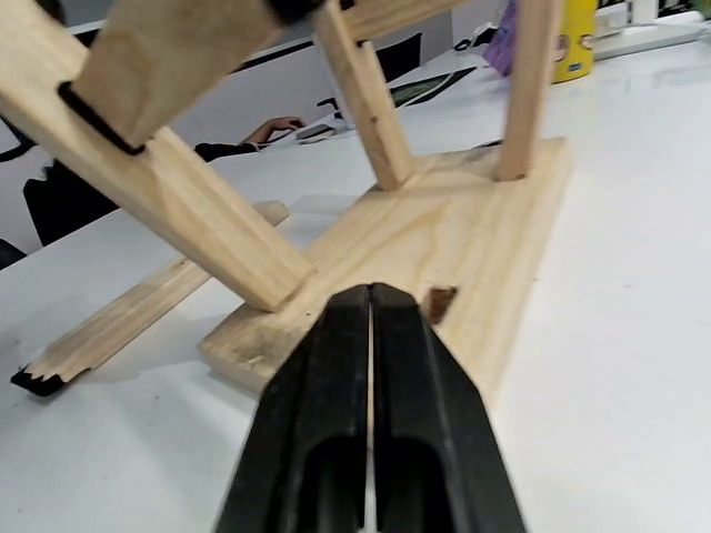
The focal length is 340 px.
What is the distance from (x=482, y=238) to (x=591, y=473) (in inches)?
4.26

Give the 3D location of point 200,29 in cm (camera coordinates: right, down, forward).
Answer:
(-4.1, -6.6, 8.7)

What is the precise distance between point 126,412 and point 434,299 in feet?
0.560

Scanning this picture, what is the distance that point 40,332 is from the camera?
30.2cm

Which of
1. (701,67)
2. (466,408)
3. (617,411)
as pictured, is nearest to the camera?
(466,408)

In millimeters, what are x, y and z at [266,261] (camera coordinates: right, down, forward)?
(-47, -12, 171)

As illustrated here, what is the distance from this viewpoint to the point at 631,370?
0.376 ft

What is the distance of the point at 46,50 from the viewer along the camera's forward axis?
0.376 ft

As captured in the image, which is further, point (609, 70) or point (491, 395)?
point (609, 70)

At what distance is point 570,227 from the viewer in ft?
0.624

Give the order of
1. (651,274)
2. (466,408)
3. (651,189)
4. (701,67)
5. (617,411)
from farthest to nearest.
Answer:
(701,67), (651,189), (651,274), (617,411), (466,408)

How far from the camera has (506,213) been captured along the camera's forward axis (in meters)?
0.182

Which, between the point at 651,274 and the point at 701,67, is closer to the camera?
the point at 651,274

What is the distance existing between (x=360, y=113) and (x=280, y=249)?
11.7 centimetres

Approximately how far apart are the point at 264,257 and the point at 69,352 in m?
0.162

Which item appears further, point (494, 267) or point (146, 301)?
point (146, 301)

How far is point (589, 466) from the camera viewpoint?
96 mm

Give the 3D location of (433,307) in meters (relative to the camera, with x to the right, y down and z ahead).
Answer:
(0.032, 0.010, 0.143)

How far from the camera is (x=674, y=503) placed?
0.083 meters

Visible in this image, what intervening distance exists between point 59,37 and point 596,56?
2.085ft

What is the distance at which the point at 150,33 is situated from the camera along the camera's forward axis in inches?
3.66

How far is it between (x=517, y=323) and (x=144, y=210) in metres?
0.157

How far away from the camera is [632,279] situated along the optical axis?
5.76 inches
